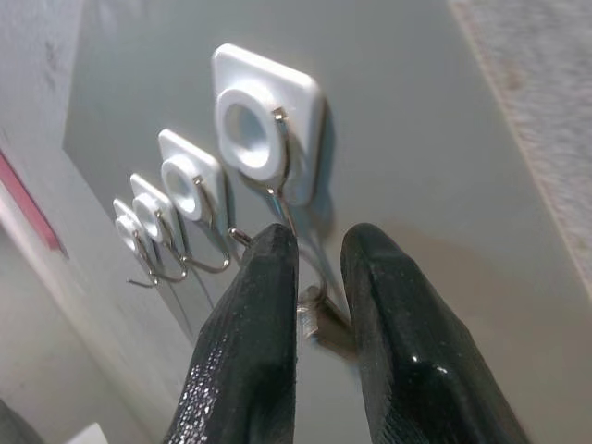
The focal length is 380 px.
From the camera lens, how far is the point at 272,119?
95 mm

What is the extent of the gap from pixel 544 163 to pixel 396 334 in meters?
0.042

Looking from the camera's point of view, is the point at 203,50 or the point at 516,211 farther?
the point at 203,50

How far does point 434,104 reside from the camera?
7.5 centimetres

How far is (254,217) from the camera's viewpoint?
14.3cm

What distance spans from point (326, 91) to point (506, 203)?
1.86 inches

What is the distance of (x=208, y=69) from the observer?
117 millimetres

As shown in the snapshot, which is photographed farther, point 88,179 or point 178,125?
point 88,179

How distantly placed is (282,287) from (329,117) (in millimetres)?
45

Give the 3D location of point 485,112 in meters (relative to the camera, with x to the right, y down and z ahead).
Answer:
(0.036, -0.020, 0.070)

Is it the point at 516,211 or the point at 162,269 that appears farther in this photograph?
the point at 162,269

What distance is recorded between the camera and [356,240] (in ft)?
0.310

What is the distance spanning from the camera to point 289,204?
119 mm

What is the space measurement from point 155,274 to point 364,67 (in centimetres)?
23.9

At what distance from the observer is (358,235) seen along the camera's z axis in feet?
0.312

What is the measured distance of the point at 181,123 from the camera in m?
0.147

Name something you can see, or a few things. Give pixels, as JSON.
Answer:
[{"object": "wire hook", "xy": [286, 211]}]

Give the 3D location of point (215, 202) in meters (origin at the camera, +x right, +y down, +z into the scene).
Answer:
(-0.032, -0.007, 0.153)
